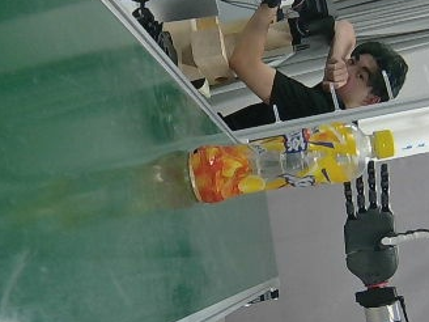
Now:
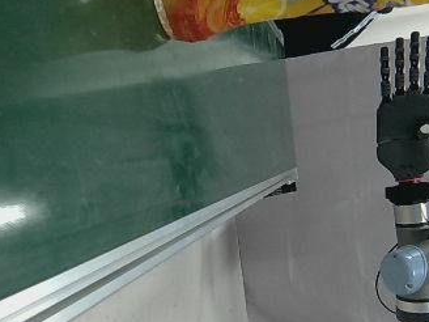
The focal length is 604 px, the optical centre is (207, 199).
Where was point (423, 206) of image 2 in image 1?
[389, 308]
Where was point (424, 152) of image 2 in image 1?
[386, 261]
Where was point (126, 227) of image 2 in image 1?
[157, 319]
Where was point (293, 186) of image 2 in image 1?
[276, 293]
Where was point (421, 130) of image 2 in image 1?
[382, 242]
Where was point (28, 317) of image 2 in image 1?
out of view
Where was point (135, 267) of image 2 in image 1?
out of view
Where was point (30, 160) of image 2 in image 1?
[114, 279]
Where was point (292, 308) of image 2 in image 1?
out of view
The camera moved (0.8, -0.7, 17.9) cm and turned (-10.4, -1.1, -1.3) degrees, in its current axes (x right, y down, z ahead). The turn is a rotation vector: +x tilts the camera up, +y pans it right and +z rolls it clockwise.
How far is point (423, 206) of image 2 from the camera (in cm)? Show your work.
In image 1: (389, 308)
Lens distortion: small
Corrected for the turn = (389, 308) rotated by (10.4, 1.1, 1.3) degrees = (397, 202)
Parallax in x = 397 - 423 = -26 px
Pixels from centre = 397 - 207 = 190 px
Depth = (focal length · move right - pixels from centre · move ahead) / parallax = (604 · 0.8 - 190 · 17.9) / (-26) = (483.2 - 3401) / (-26) = -2917.8 / (-26) = 112.2 cm
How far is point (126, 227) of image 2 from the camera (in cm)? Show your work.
In image 1: (157, 319)
Lens distortion: small
Corrected for the turn = (157, 319) rotated by (10.4, 1.1, 1.3) degrees = (168, 207)
Parallax in x = 168 - 126 = 42 px
Pixels from centre = 168 - 207 = -39 px
Depth = (focal length · move right - pixels from centre · move ahead) / parallax = (604 · 0.8 - (-39) · 17.9) / 42 = (483.2 - (-698.1)) / 42 = 1181.3 / 42 = 28.1 cm
